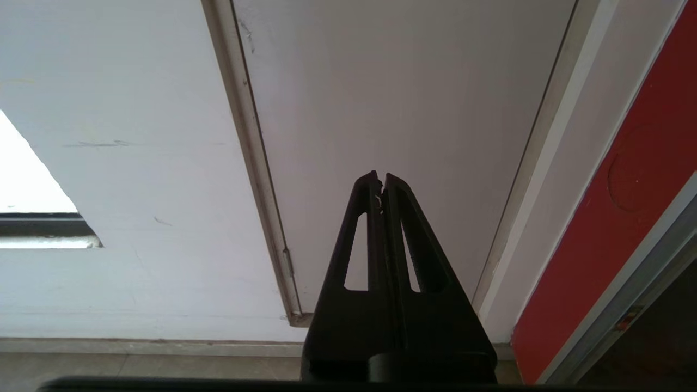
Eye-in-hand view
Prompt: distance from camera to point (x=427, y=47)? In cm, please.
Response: 61.3 cm

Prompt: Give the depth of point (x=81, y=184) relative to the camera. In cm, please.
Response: 84.7 cm

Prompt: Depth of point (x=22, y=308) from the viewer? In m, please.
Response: 1.253 m

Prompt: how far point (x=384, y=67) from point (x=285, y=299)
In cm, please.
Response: 83.1 cm

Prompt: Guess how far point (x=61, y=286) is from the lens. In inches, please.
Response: 44.9 in

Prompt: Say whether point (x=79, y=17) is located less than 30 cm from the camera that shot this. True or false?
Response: False

